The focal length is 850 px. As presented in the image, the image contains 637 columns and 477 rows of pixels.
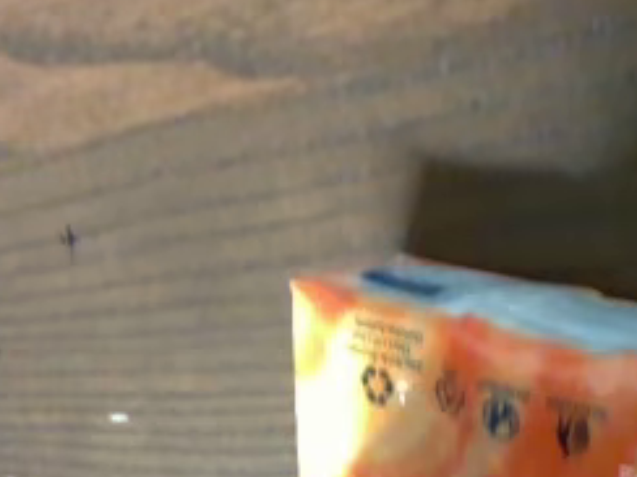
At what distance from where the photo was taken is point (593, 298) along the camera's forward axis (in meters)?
0.106

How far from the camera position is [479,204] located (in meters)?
0.116

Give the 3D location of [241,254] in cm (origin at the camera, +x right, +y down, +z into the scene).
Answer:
(-1.2, 0.3, 14.6)

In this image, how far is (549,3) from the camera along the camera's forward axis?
4.17 inches

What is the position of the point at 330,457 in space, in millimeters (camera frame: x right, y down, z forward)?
(2, 25, 96)

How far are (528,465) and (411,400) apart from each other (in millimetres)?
15

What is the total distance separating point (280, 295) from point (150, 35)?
0.157 feet

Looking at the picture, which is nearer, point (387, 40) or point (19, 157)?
point (387, 40)

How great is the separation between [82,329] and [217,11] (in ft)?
0.230

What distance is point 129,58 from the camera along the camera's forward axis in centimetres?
15.5

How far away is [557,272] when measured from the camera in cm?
11.0

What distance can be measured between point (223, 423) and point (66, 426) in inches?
1.77

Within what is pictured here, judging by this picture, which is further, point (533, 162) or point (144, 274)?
point (144, 274)

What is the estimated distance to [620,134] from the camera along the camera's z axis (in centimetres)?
10.2

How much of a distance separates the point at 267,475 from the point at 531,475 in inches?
3.07

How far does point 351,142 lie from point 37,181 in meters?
0.074

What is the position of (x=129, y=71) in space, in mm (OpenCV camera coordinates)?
(-30, -28, 155)

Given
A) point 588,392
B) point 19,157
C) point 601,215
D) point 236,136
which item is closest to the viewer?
point 588,392

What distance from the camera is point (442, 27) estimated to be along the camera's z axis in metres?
0.116

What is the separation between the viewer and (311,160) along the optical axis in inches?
5.26

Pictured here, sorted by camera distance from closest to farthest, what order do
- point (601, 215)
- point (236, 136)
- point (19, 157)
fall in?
point (601, 215), point (236, 136), point (19, 157)

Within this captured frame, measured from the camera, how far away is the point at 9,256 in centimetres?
18.6
